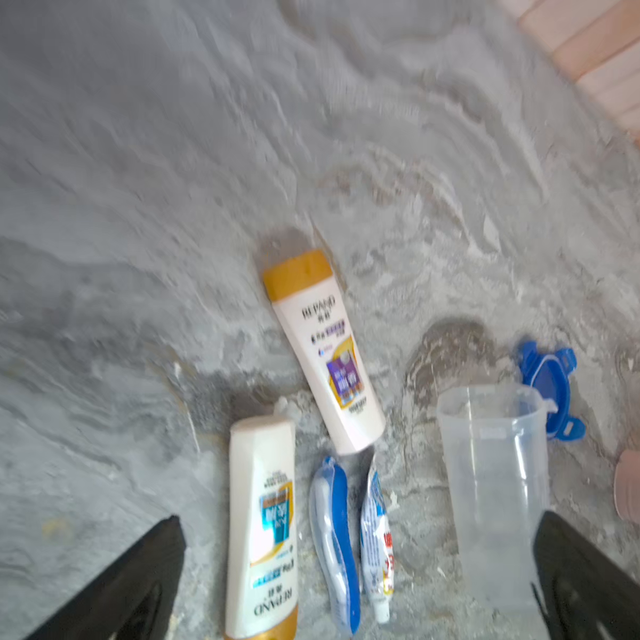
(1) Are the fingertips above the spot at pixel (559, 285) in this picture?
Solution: No.
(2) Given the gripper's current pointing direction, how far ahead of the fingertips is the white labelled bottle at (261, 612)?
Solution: 4.4cm.
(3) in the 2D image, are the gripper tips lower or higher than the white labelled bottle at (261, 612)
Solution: Higher.
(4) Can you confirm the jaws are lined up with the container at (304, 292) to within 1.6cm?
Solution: No.
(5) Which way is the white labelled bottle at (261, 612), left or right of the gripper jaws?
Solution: Left.
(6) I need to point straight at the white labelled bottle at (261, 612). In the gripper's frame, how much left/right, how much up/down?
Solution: Left by 5.1cm / down by 12.4cm.
